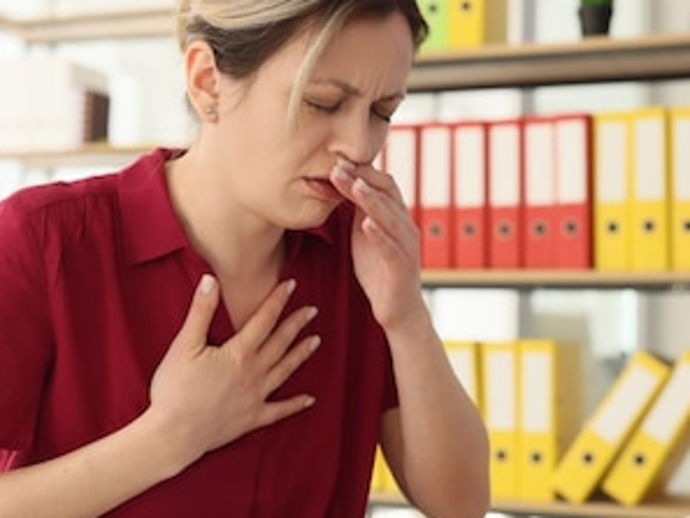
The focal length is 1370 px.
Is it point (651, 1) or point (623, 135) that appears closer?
point (623, 135)

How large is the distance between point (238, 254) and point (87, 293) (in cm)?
19

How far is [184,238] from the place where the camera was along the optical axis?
4.66 feet

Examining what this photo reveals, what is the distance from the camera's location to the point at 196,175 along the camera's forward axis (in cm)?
146

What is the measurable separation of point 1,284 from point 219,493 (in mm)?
298

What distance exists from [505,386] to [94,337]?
1669 millimetres

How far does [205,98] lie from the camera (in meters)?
1.42

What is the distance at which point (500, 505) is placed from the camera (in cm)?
287

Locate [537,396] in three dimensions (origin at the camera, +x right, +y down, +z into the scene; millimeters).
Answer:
(409, 291, 2880)

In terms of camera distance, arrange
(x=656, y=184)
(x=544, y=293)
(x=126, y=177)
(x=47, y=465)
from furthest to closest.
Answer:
(x=544, y=293), (x=656, y=184), (x=126, y=177), (x=47, y=465)

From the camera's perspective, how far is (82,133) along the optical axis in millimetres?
4495

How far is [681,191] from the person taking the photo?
2.77 meters

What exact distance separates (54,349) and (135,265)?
0.40 feet

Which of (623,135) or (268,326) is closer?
(268,326)

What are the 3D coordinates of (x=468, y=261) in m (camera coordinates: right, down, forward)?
(0.27, 0.01, 2.95)

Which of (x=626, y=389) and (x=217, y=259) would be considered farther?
(x=626, y=389)

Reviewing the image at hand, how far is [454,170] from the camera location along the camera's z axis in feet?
9.71

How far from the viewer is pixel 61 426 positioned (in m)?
1.35

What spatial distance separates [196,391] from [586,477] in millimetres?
1712

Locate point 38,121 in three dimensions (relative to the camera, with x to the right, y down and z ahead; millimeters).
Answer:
(-1004, -449, 4542)

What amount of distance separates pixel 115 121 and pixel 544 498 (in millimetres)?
3283

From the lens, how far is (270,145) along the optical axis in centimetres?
136

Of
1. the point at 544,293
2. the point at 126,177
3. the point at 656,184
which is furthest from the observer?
the point at 544,293
